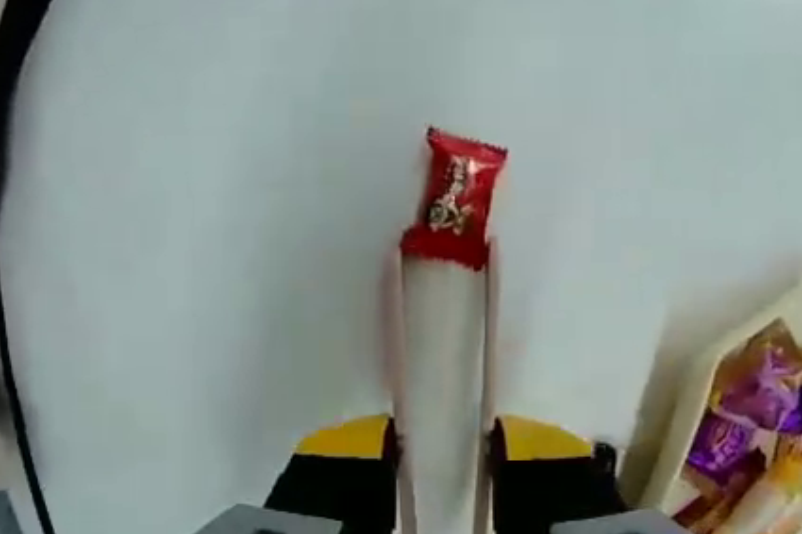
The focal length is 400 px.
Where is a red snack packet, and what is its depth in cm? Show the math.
Location: (453, 214)
Opposite edges: (441, 258), (471, 139)
Apparent size = √((471 - 441)² + (258 - 139)²) = 123 px
Real size ≈ 4.2 cm
Distance from the camera = focal length · real size / apparent size = 400 · 4.2 / 123 = 13.7 cm
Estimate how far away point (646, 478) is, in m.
0.14
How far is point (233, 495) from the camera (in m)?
0.13
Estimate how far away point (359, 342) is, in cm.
13.4
